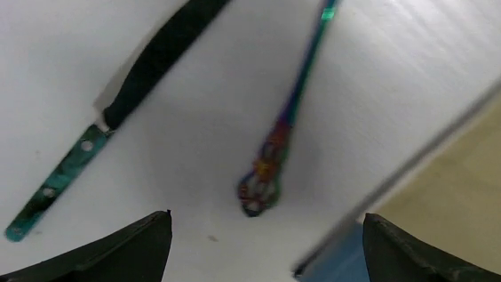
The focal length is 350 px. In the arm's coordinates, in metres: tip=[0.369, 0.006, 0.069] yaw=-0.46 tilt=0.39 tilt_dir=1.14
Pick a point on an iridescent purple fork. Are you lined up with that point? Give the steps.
Iridescent purple fork: pixel (259, 186)
Spot straight below the gripper: (270, 164)
Error right in the picture ~ -0.007 m
Error up in the picture ~ -0.015 m
Picture right, in the arm's axes = (cos(yaw), sin(yaw)) = (cos(-0.46), sin(-0.46)) = (0.896, -0.444)
Picture up, in the arm's axes = (-sin(yaw), cos(yaw)) = (0.444, 0.896)
Move = error right * picture right + error up * picture up = -0.007 * (0.896, -0.444) + (-0.015) * (0.444, 0.896) = (-0.013, -0.010) m
Target = tip + move = (0.369, 0.006) + (-0.013, -0.010) = (0.356, -0.004) m
Distance to move = sqrt((-0.013)**2 + (-0.010)**2) = 0.016 m
Lined up (within 0.02 m)? 0.016 < 0.02, so yes
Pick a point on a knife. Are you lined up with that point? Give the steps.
Knife: pixel (188, 22)
Spot straight below the gripper: (270, 164)
Error right in the picture ~ -0.038 m
Error up in the picture ~ 0.074 m
Picture right, in the arm's axes = (cos(yaw), sin(yaw)) = (cos(-0.46), sin(-0.46)) = (0.896, -0.444)
Picture up, in the arm's axes = (-sin(yaw), cos(yaw)) = (0.444, 0.896)
Move = error right * picture right + error up * picture up = -0.038 * (0.896, -0.444) + 0.074 * (0.444, 0.896) = (-0.001, 0.083) m
Target = tip + move = (0.369, 0.006) + (-0.001, 0.083) = (0.368, 0.089) m
Distance to move = sqrt((-0.001)**2 + 0.083**2) = 0.083 m
Lined up (within 0.02 m)? 0.083 >= 0.02, so no
